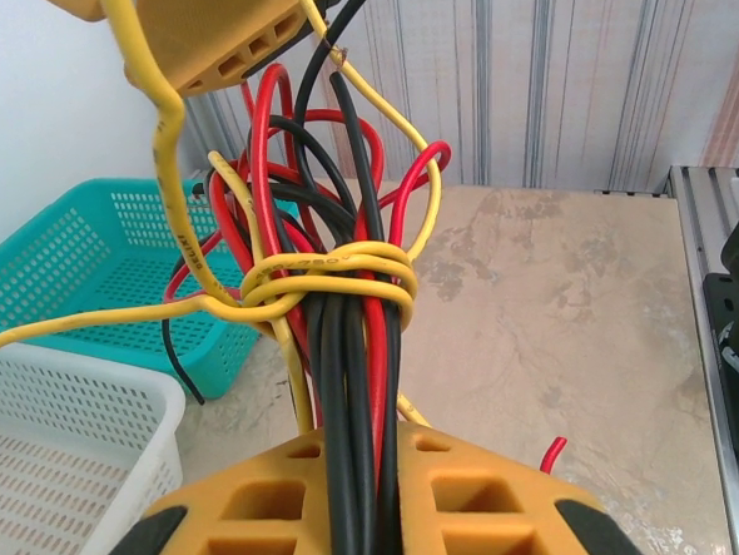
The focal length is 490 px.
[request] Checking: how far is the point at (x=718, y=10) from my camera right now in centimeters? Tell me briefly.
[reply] Estimated at 52.1 centimetres.
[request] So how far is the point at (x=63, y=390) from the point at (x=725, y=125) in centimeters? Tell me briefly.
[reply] 78.5 centimetres
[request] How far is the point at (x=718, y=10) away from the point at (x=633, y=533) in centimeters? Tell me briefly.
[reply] Estimated: 53.4 centimetres.
